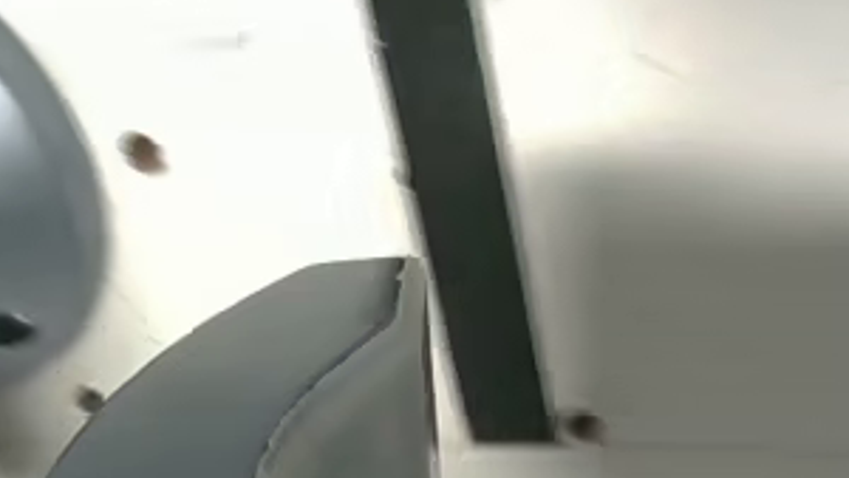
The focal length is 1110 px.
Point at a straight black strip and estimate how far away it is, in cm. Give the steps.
Pixel: (423, 60)
Endpoints: (387, 76), (489, 52)
Apparent size = √((489 - 387)² + (76 - 52)²) = 105 px
Real size ≈ 1.9 cm
Depth = focal length × real size / apparent size = 1110 × 1.9 / 105 = 20.1 cm
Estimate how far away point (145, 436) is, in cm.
9.3
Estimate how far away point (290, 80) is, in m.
0.202
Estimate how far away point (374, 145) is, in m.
0.205
